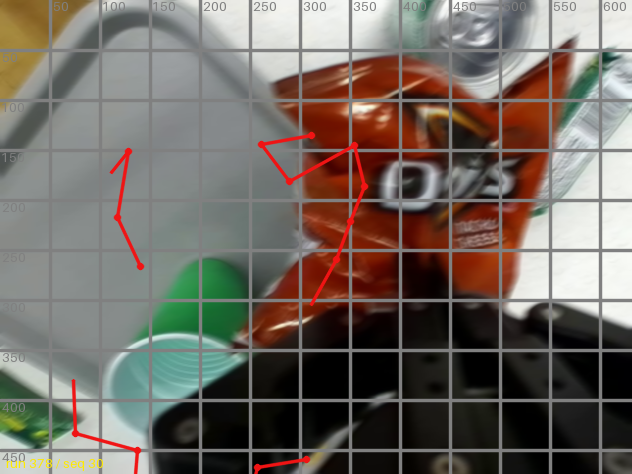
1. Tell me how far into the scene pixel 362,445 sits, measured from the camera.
Around 8.2 cm.
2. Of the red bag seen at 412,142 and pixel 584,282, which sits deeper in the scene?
Pixel 584,282.
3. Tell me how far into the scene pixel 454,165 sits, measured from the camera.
Around 15.1 cm.
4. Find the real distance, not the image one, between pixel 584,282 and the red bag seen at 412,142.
Around 35.8 cm.
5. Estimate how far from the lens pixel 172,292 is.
Around 35.1 cm.
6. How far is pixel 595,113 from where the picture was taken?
Around 33.0 cm.
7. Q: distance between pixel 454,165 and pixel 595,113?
Around 24.3 cm.
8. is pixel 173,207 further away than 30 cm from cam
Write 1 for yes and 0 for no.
1
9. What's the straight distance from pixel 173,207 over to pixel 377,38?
Around 19.3 cm.
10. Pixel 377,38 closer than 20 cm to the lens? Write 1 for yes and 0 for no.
0
